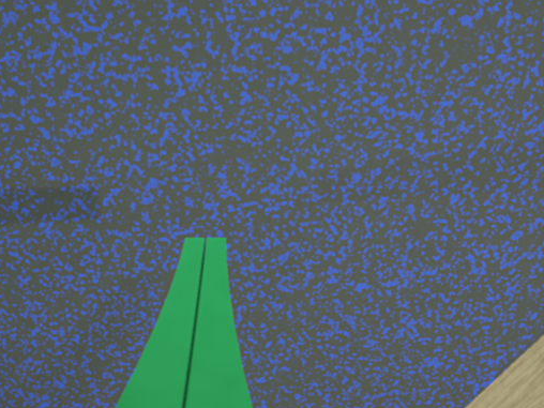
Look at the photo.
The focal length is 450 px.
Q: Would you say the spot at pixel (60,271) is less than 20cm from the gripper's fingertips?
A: yes
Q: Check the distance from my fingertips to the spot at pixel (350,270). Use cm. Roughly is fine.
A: Close to 9cm.
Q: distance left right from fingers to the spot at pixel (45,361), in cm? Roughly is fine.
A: 9cm left, more or less.
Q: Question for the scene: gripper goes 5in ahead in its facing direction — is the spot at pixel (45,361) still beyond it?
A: no
